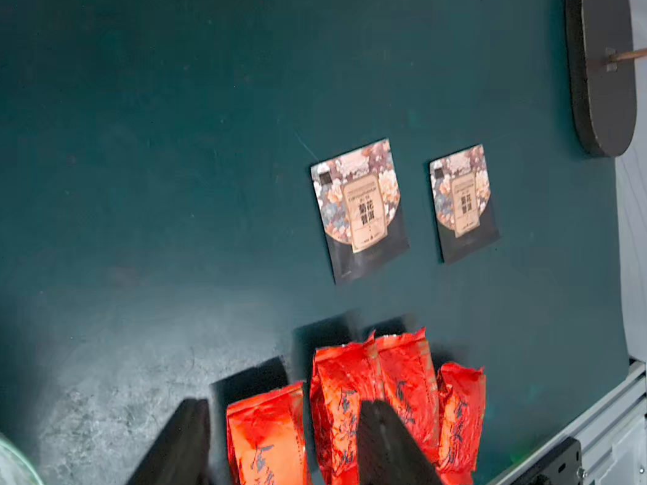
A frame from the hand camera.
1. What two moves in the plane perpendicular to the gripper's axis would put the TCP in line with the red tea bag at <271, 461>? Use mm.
In the tool frame, pointing the fingers straight at the red tea bag at <271, 461> calls for a shift of 9 millimeters left and 166 millimeters down.
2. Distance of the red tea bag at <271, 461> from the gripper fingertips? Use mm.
The Euclidean distance from the gripper fingertips to the red tea bag at <271, 461> is 192 millimeters.
